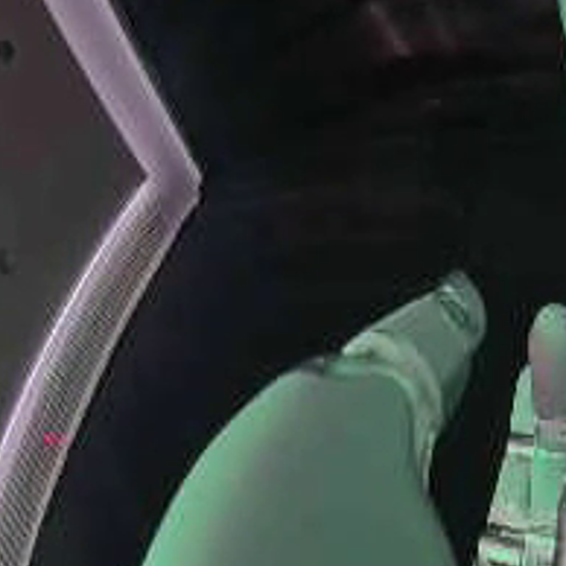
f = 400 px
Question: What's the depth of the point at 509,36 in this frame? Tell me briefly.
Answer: Looks like 4 ft.

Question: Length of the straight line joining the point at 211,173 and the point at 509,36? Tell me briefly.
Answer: 4 ft

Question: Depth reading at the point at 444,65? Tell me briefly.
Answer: Depth: 4 ft.

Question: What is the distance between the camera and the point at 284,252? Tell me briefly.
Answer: 4 ft.

